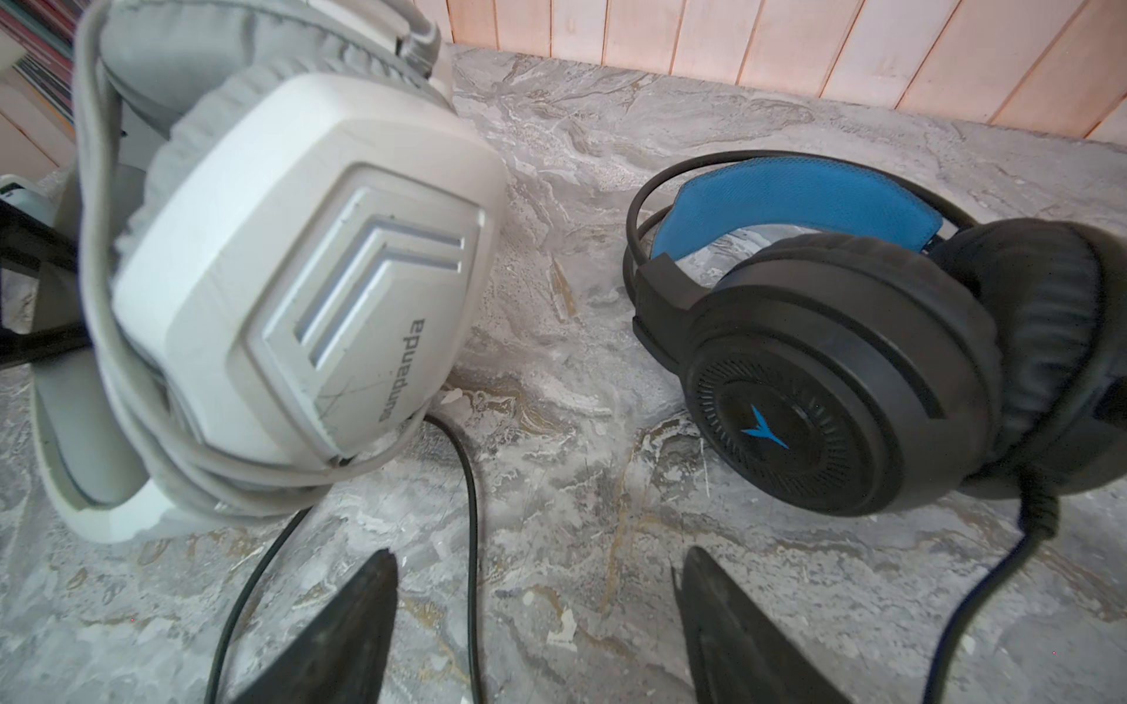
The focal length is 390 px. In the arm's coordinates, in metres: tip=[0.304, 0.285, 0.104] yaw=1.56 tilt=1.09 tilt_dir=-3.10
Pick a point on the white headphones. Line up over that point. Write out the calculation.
White headphones: pixel (279, 304)
Spot straight below the gripper: (551, 601)
Error right in the image ~ -0.048 m
Error up in the image ~ 0.041 m
Image right, in the arm's axes = (cos(yaw), sin(yaw)) = (cos(1.56), sin(1.56)) = (0.011, 1.000)
Image up, in the arm's axes = (-sin(yaw), cos(yaw)) = (-1.000, 0.011)
Move = error right * image right + error up * image up = -0.048 * (0.011, 1.000) + 0.041 * (-1.000, 0.011) = (-0.042, -0.048) m
Target = tip + move = (0.304, 0.285) + (-0.042, -0.048) = (0.262, 0.237) m
Distance to move = sqrt((-0.042)**2 + (-0.048)**2) = 0.064 m
Lined up already (within 0.02 m)? 0.064 >= 0.02, so no
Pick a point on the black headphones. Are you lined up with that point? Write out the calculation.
Black headphones: pixel (886, 375)
Spot straight below the gripper: (551, 601)
Error right in the image ~ 0.103 m
Error up in the image ~ 0.044 m
Image right, in the arm's axes = (cos(yaw), sin(yaw)) = (cos(1.56), sin(1.56)) = (0.011, 1.000)
Image up, in the arm's axes = (-sin(yaw), cos(yaw)) = (-1.000, 0.011)
Move = error right * image right + error up * image up = 0.103 * (0.011, 1.000) + 0.044 * (-1.000, 0.011) = (-0.043, 0.103) m
Target = tip + move = (0.304, 0.285) + (-0.043, 0.103) = (0.261, 0.388) m
Distance to move = sqrt((-0.043)**2 + 0.103**2) = 0.112 m
Lined up (within 0.02 m)? 0.112 >= 0.02, so no
